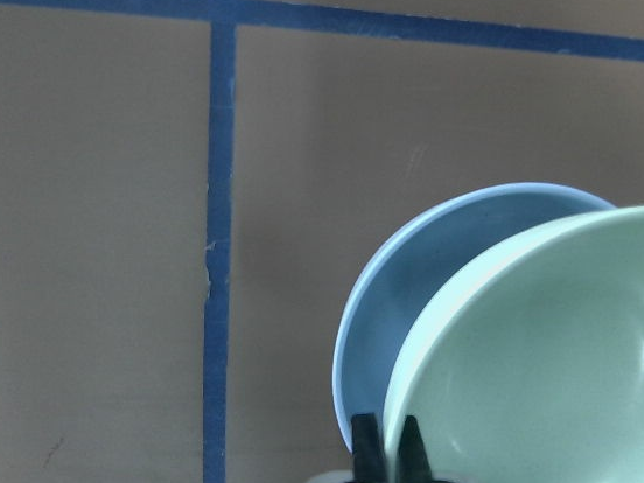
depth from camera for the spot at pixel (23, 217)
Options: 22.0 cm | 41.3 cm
22.0 cm
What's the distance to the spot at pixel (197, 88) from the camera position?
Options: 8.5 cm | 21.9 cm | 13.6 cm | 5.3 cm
21.9 cm
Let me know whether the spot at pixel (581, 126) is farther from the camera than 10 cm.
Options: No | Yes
Yes
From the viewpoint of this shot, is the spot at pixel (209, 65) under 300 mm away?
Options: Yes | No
Yes
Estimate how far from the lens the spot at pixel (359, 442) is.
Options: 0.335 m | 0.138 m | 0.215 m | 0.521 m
0.138 m
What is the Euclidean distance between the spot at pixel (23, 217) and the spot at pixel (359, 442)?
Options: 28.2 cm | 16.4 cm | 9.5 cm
16.4 cm
